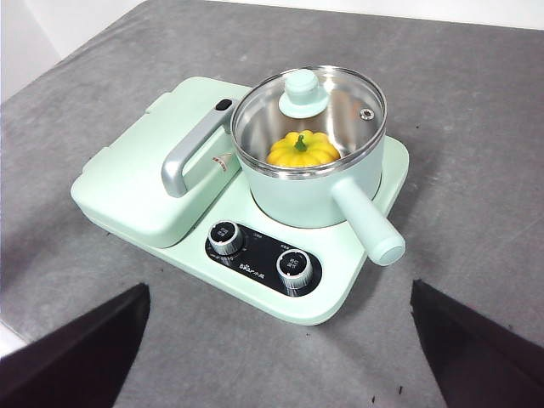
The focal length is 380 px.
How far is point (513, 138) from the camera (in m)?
0.505
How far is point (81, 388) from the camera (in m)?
0.088
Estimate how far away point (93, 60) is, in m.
0.839
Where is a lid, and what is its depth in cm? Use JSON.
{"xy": [333, 101], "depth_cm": 37.8}
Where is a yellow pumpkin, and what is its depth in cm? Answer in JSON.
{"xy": [303, 149], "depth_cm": 39.6}
